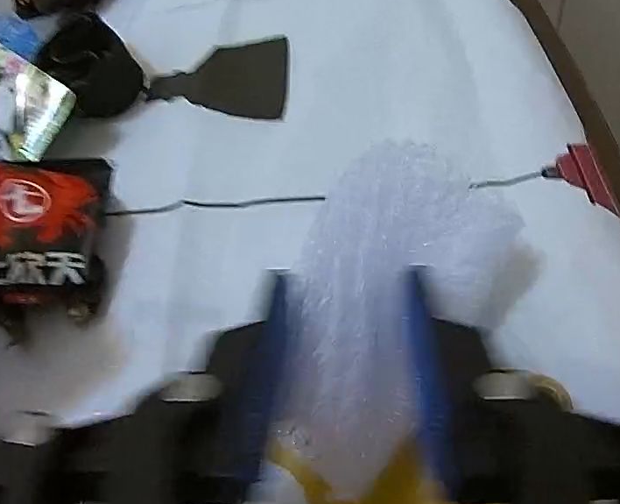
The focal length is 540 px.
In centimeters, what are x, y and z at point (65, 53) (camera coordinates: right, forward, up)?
(-10.6, 20.1, 7.9)

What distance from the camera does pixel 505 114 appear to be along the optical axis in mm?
184

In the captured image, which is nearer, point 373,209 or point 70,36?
point 373,209

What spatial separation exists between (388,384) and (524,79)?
139 millimetres

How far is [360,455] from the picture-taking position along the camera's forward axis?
11.9cm

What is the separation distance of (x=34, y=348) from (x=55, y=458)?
0.10 meters

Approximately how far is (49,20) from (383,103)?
21.4 cm

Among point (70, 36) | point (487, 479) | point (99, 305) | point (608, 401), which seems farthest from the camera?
point (70, 36)

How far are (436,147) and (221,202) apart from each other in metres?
0.07

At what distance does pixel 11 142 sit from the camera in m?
0.18

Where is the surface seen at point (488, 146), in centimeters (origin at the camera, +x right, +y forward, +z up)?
(6.1, 17.6, 3.5)

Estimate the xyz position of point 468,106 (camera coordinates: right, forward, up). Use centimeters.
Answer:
(5.8, 18.8, 5.3)

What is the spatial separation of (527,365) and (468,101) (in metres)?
0.10

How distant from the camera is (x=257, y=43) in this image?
0.735 feet

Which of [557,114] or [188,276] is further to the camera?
[557,114]

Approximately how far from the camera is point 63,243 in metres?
0.15

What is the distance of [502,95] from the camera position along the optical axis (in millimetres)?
189

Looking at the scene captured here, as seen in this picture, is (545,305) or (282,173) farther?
(282,173)

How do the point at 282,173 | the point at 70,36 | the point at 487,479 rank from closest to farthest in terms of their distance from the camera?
the point at 487,479, the point at 282,173, the point at 70,36

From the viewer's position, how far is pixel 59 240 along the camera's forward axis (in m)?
0.15

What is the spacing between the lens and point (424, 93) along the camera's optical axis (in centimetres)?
19.5

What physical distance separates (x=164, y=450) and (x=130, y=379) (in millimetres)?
80

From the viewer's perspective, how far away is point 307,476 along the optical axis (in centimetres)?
12.4
